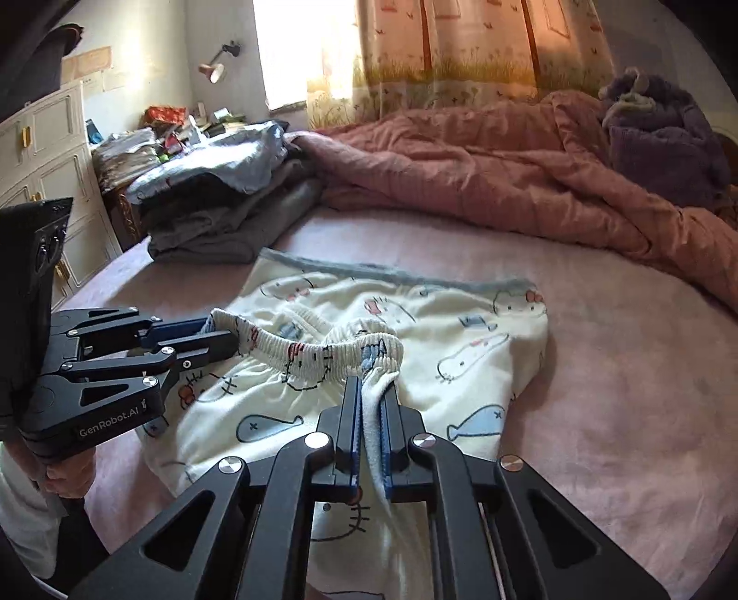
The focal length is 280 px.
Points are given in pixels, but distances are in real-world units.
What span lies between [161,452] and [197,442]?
30mm

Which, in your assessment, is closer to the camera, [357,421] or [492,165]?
[357,421]

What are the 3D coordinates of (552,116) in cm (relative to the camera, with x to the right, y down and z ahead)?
(50.0, -53.4, 51.2)

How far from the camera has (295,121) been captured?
1259 millimetres

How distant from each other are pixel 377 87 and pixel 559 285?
4.059 feet

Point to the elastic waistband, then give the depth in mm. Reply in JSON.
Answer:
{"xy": [304, 350], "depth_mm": 153}

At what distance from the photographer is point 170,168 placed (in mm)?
344

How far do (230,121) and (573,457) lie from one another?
1.845 meters

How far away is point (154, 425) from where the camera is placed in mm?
120

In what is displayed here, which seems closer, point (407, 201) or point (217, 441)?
point (217, 441)

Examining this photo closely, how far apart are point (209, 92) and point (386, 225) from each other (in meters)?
1.888

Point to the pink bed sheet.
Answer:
[622,369]

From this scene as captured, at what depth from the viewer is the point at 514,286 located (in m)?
0.217

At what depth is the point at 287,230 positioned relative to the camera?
17.37 inches

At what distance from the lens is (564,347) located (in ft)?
0.594

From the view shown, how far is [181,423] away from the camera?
12.5 centimetres

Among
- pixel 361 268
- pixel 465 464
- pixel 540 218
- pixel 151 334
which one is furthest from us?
pixel 540 218

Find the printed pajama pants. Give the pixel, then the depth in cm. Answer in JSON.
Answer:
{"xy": [461, 341], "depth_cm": 18.8}

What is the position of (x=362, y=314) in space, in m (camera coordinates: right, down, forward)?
(-0.006, 0.002, 0.231)

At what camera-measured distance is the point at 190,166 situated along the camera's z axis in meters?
0.321
